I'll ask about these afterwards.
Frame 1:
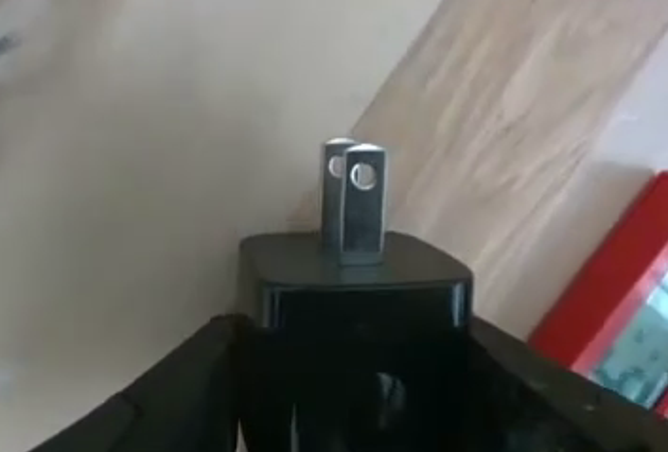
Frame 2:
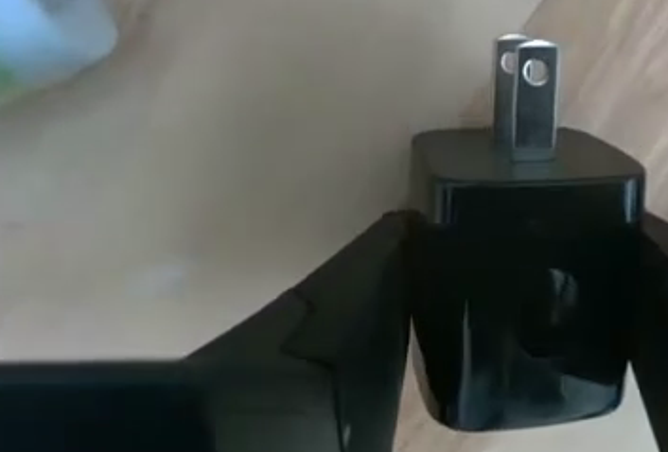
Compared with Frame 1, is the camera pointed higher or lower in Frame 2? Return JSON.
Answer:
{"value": "lower"}
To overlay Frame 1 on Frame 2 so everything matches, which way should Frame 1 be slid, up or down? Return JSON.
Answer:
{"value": "up"}
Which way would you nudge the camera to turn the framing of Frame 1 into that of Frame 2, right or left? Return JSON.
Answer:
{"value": "left"}
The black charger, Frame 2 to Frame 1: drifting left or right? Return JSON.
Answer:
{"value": "left"}
